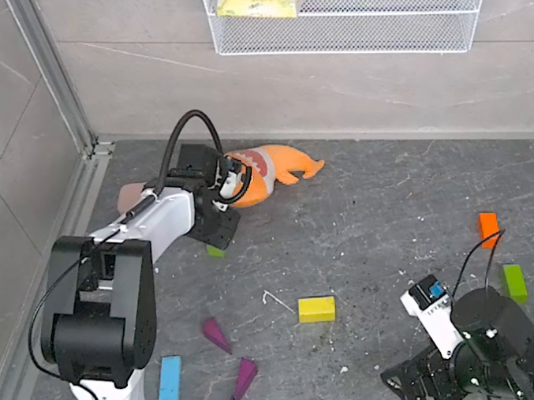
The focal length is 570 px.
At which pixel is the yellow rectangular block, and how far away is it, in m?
(324, 310), 0.951 m
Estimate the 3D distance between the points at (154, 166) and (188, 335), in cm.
40.4
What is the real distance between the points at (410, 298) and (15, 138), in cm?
75.6
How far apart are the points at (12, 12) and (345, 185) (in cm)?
67.0
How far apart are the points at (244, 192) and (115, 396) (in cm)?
40.5
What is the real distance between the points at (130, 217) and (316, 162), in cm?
57.1
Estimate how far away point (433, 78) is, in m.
1.152
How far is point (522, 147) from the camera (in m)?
1.223
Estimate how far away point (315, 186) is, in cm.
114.9
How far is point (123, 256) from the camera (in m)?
0.553
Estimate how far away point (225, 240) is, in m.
0.934
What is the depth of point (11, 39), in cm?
101.5
